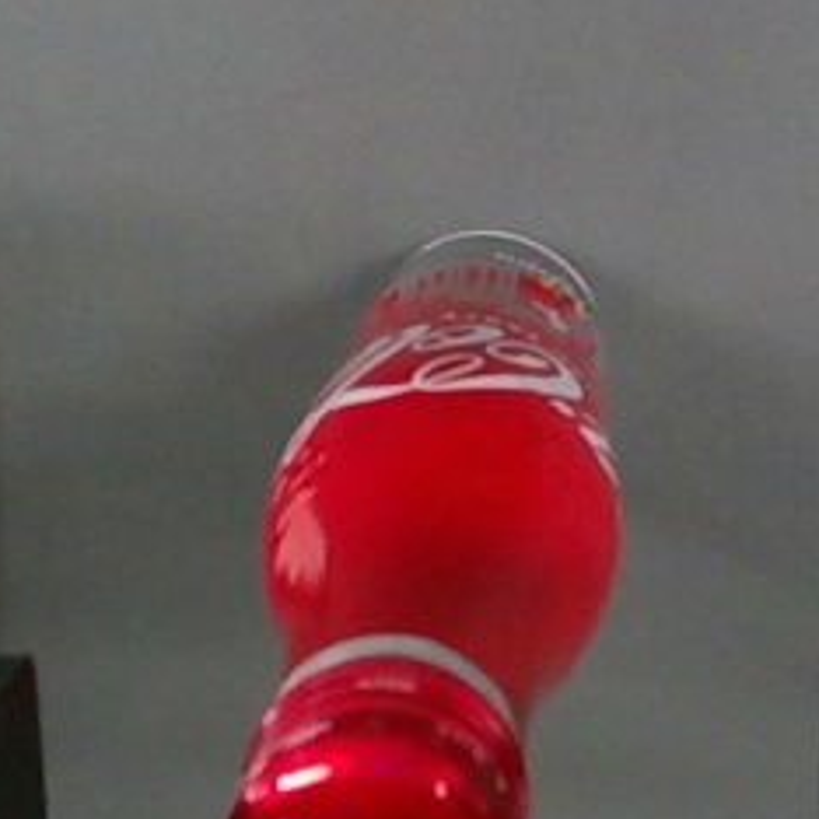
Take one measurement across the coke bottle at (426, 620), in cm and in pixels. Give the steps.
Real size ≈ 4.1 cm
Edges: (272, 600), (588, 641)
Size in pixels = sqrt((588 - 272)^2 + (641 - 600)^2) = 319 px
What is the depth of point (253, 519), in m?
0.30
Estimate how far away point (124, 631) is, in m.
0.31
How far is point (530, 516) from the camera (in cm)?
17.4
